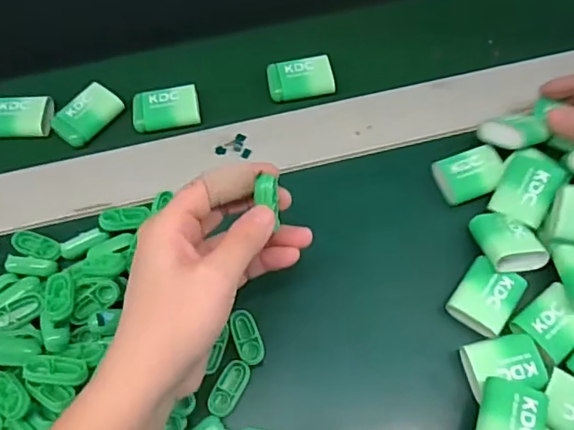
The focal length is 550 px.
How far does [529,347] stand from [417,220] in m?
0.111

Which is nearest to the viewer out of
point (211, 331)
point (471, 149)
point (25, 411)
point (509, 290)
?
point (211, 331)

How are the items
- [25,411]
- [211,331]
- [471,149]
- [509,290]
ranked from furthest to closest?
1. [471,149]
2. [509,290]
3. [25,411]
4. [211,331]

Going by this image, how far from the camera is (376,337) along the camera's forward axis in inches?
14.53

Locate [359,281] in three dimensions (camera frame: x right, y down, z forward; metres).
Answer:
(0.051, 0.046, 0.384)

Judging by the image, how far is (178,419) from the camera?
31.4cm

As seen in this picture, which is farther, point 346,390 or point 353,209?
point 353,209

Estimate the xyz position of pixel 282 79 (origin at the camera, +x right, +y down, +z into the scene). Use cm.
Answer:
(-0.3, -10.6, 43.3)

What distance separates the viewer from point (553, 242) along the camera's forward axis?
35.4cm

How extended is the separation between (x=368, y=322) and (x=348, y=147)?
0.130m

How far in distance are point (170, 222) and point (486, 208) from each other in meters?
0.219

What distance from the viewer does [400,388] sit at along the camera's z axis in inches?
13.87

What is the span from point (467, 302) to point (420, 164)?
0.108 meters

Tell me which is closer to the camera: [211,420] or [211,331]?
[211,331]

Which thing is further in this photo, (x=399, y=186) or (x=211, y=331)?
(x=399, y=186)

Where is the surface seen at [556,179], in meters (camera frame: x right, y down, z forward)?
(0.174, -0.023, 0.357)

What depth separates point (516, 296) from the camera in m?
0.344

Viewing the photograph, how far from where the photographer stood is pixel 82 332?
334 mm

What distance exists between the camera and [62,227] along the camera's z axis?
15.20 inches

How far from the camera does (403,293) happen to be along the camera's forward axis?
1.234 feet

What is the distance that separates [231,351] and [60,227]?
0.497ft

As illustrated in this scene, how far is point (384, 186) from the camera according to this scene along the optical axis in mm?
402
